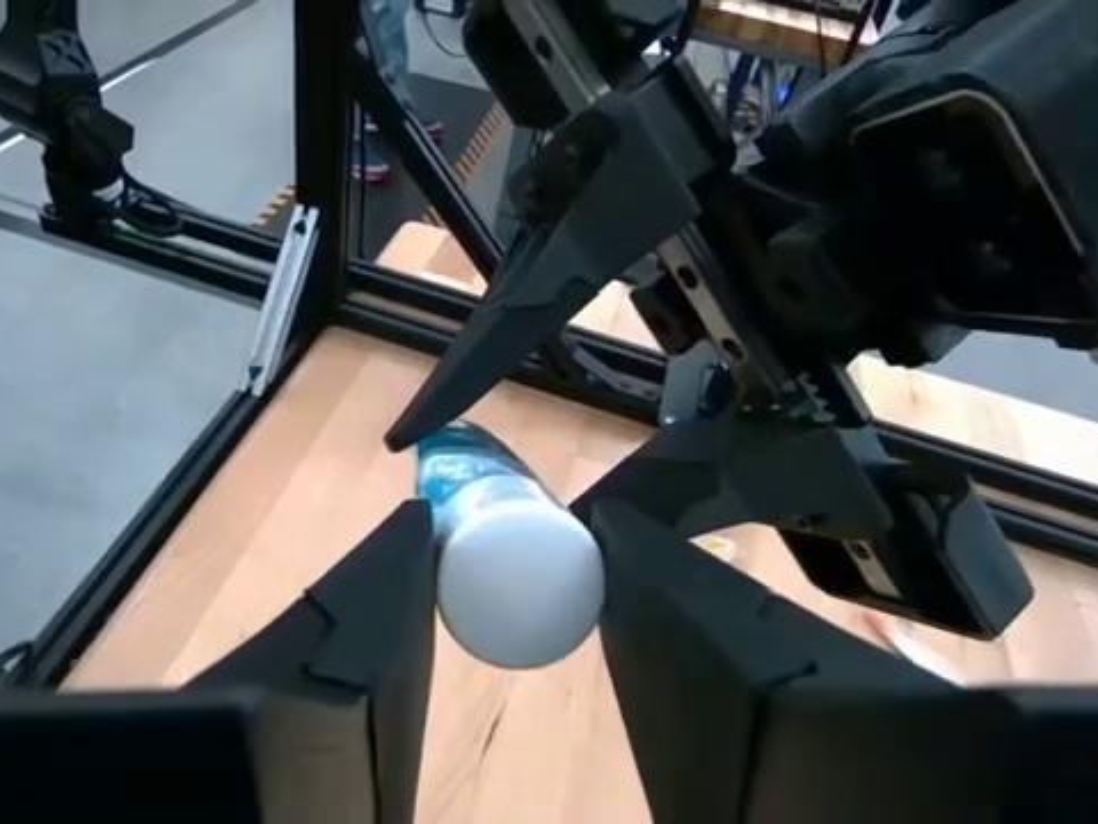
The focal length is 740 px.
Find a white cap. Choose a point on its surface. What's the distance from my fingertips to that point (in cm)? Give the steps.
Where the fingertips would meet: pixel (524, 533), depth: about 10.9 cm
White cap: pixel (518, 587), depth: about 9.4 cm
Ahead = object depth - fingertip depth = 9.4 - 10.9 = -1.5 cm
Right of the fingertips: about -0.2 cm
Down from the fingertips: about 0.4 cm
Distance = sqrt(ahead^2 + right^2 + down^2) = sqrt((-1.5)^2 + (-0.2)^2 + 0.4^2) = 1.6 cm
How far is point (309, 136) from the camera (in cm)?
53.6
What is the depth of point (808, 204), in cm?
15.8
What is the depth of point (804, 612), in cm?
7.1
